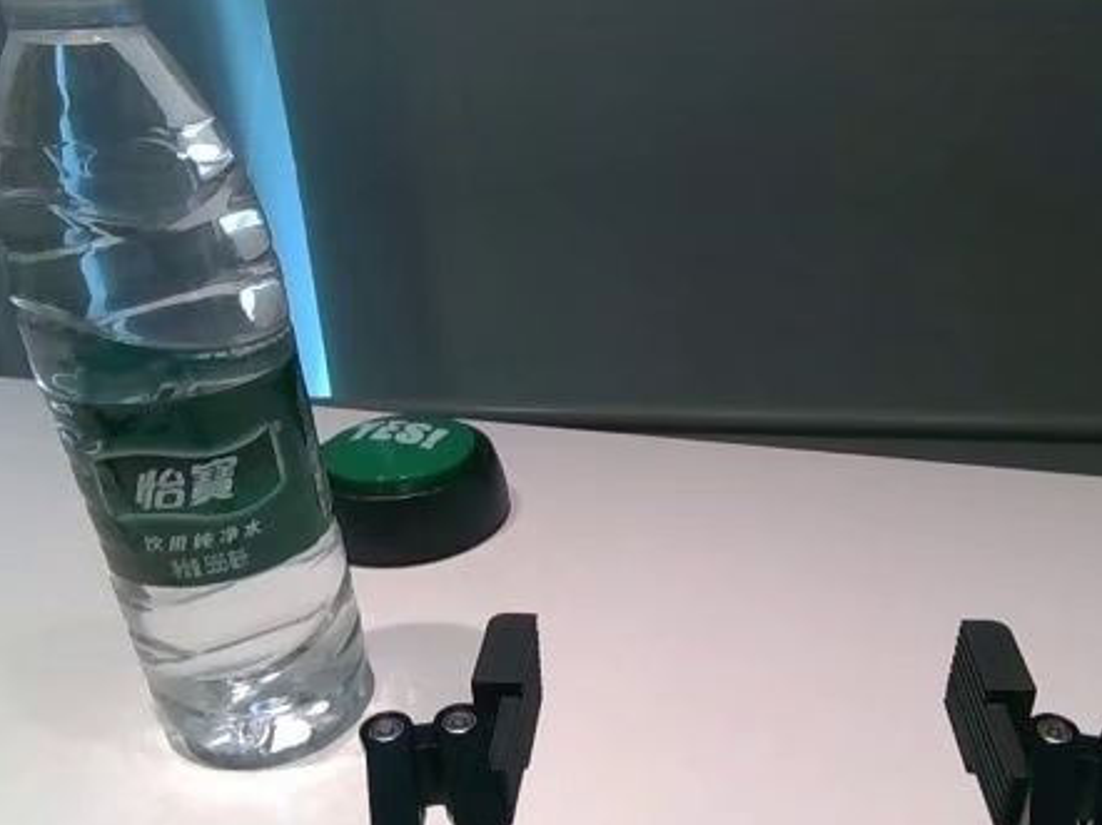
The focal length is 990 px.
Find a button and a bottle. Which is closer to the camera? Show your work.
Button: pixel (402, 477), depth ≈ 38.9 cm
Bottle: pixel (178, 412), depth ≈ 24.0 cm
Comparison: 24.0 < 38.9
Closer to the camera: bottle
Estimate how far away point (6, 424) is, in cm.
51.8
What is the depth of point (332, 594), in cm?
29.3
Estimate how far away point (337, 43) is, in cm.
89.1
